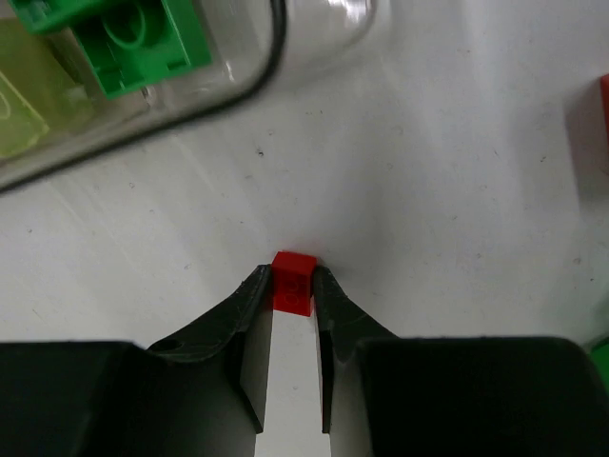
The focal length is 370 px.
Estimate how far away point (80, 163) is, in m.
0.155
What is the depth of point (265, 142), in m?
0.125
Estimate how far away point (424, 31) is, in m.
0.094
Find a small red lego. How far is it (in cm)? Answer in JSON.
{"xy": [292, 268], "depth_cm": 13.9}
